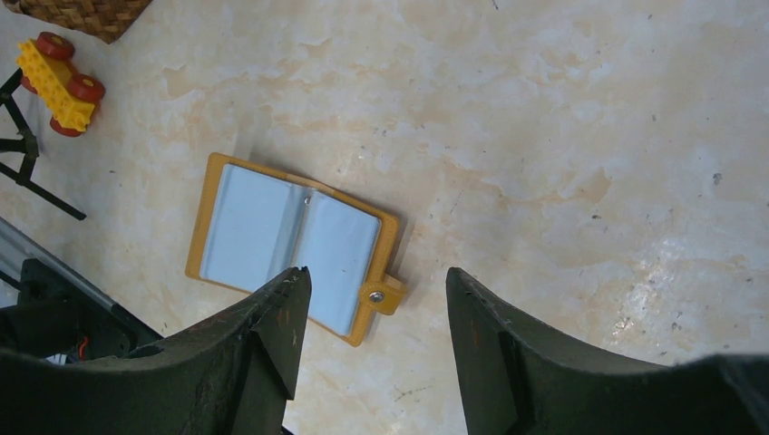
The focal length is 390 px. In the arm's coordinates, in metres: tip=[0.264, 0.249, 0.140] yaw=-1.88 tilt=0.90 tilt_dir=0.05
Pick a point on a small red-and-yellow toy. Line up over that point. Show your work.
Small red-and-yellow toy: at (71, 91)
Where the gripper would land: (453, 244)
Offset right in the image ≈ -0.366 m
Offset up in the image ≈ 0.134 m
Image right, in the arm's axes = (cos(yaw), sin(yaw)) = (cos(-1.88), sin(-1.88)) = (-0.304, -0.953)
Image up, in the arm's axes = (-sin(yaw), cos(yaw)) = (0.953, -0.304)
Move = offset right × image right + offset up × image up = -0.366 × (-0.304, -0.953) + 0.134 × (0.953, -0.304) = (0.239, 0.308) m
New position = tip + move = (0.264, 0.249) + (0.239, 0.308) = (0.503, 0.557) m
Length of the move = √(0.239² + 0.308²) = 0.390 m
Already lined up (within 0.02 m)? 0.390 ≥ 0.02, so no
